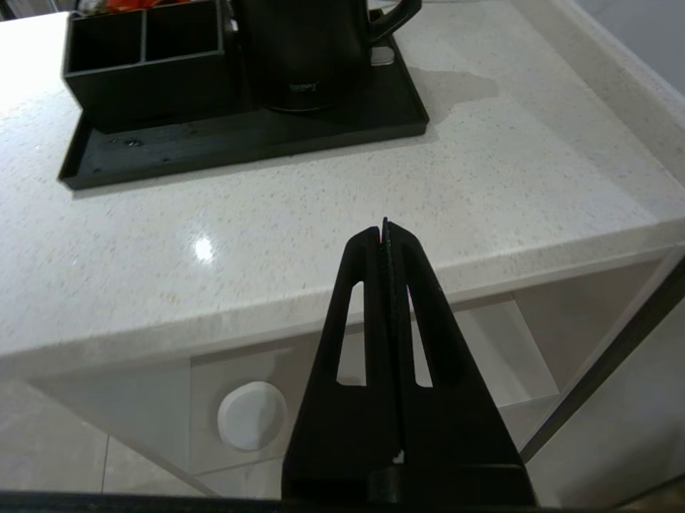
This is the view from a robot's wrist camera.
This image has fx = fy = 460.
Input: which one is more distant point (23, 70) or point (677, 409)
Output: Point (23, 70).
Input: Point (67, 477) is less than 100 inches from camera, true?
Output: Yep.
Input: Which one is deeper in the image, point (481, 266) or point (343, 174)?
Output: Point (343, 174).
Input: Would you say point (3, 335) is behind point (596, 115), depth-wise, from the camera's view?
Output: Nope.
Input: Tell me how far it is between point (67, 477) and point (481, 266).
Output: 46.9 inches.
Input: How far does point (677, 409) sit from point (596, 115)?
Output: 12.9 inches.
